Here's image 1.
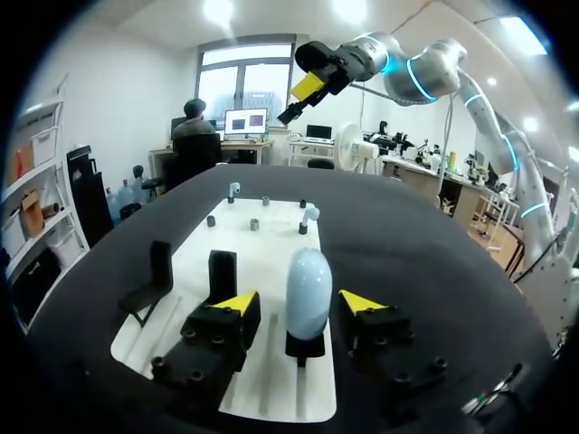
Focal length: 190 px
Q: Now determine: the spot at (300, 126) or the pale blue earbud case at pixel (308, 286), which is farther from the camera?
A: spot at (300, 126)
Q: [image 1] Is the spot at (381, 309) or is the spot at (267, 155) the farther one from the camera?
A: spot at (267, 155)
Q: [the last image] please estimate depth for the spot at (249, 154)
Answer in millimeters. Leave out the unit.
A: 2063
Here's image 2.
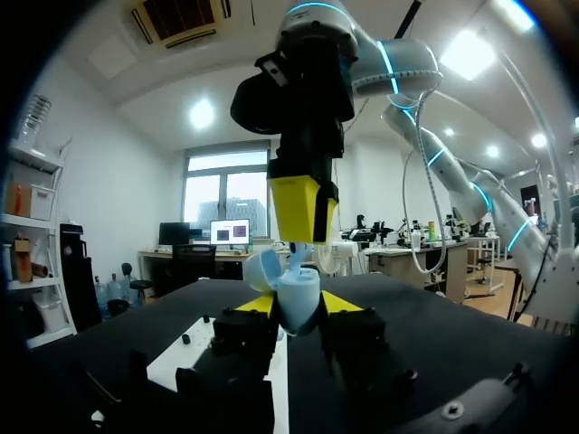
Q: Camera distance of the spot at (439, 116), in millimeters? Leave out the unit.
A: 1755
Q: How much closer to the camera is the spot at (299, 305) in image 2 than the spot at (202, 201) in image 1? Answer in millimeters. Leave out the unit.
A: 229
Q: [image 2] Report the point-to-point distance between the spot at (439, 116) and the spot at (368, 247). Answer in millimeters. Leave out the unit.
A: 2093
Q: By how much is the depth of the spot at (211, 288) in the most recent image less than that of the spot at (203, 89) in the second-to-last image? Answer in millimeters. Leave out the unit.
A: 1755
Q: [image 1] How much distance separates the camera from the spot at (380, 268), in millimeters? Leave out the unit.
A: 186
